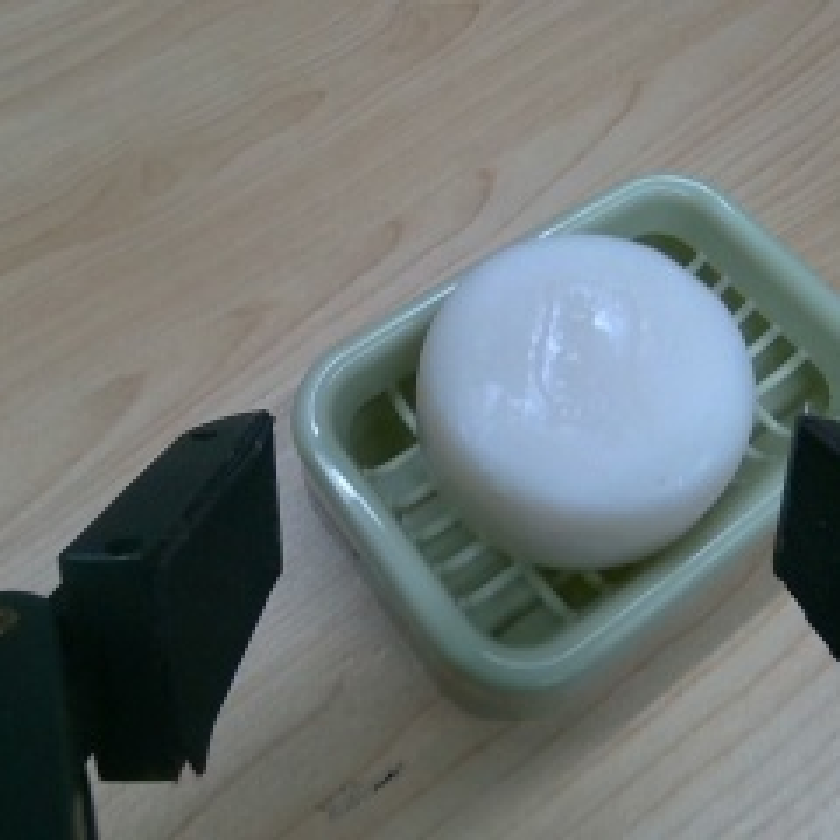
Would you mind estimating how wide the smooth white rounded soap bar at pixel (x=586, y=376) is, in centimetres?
~6.3 centimetres
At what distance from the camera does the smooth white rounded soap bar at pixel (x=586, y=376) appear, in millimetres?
~140 millimetres
